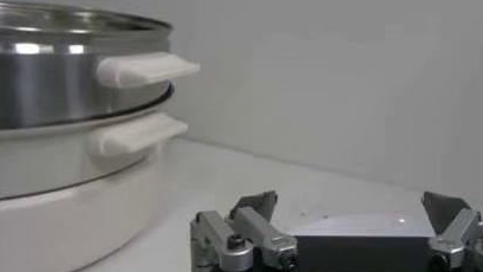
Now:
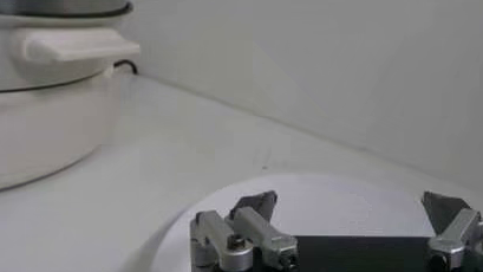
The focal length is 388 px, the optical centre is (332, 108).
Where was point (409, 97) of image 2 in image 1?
[427, 129]
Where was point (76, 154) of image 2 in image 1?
[140, 225]
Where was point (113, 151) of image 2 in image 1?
[169, 217]
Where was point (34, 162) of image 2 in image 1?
[110, 239]
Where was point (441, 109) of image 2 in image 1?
[458, 137]
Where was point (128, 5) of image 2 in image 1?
[170, 87]
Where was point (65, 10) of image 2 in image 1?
[126, 106]
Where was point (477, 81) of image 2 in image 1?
out of view
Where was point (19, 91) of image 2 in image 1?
[95, 180]
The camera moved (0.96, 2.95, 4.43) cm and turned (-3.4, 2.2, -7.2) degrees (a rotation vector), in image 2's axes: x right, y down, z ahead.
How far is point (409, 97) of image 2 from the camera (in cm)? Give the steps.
Match in image 1: (427, 129)
Lens distortion: small
With the camera's turn undone = (427, 129) rotated by (3.4, -2.2, 7.2) degrees = (409, 117)
Disparity in y = 117 - 97 = 20 px
Pixels from centre = 117 - 108 = 9 px
Depth = (focal length * move down - pixels from centre * move ahead) / disparity = (388 * 2.95 - 9 * 4.43) / 20 = (1144.6 - 39.87) / 20 = 1104.73 / 20 = 55.2 cm
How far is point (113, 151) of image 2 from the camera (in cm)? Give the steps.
Match in image 1: (169, 217)
Lens distortion: small
With the camera's turn undone = (169, 217) rotated by (3.4, -2.2, 7.2) degrees = (142, 172)
Disparity in x = 142 - 113 = 29 px
Pixels from centre = 142 - 332 = -190 px
Depth = (focal length * move right - pixels from centre * move ahead) / disparity = (388 * 0.96 - (-190) * 4.43) / 29 = (372.48 - (-841.7)) / 29 = 1214.18 / 29 = 41.9 cm
